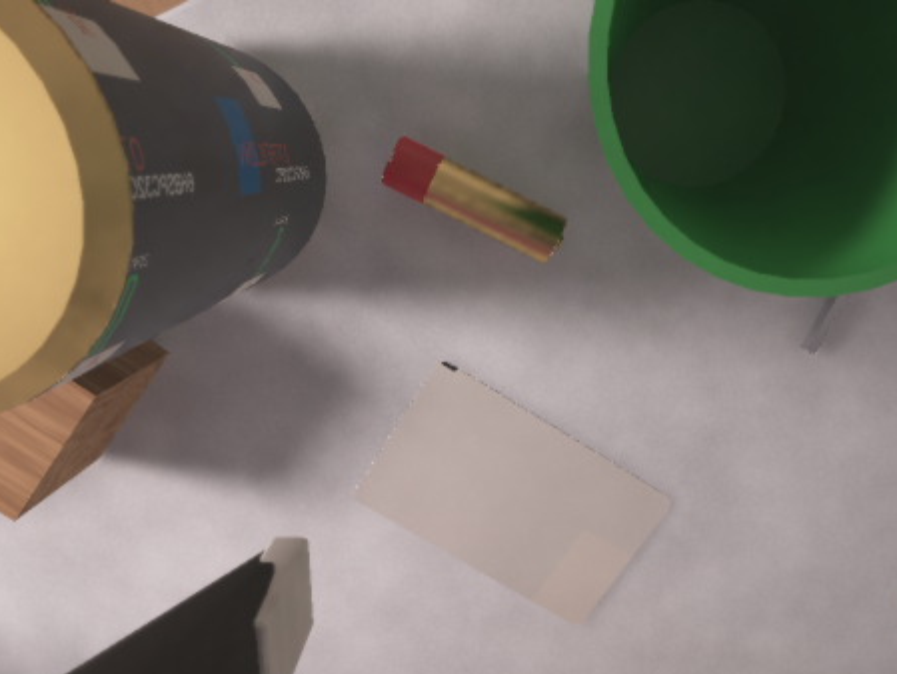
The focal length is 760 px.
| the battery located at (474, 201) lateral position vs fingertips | Left 1 in |
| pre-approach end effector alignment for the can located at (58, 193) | Left 3 in, up 2 in |
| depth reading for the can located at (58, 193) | 4 in |
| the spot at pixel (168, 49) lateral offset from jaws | Left 3 in |
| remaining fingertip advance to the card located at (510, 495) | 4 in |
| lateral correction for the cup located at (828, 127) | Right |
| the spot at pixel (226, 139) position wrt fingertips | Left 3 in, up 3 in, forward 1 in |
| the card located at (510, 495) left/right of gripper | Left |
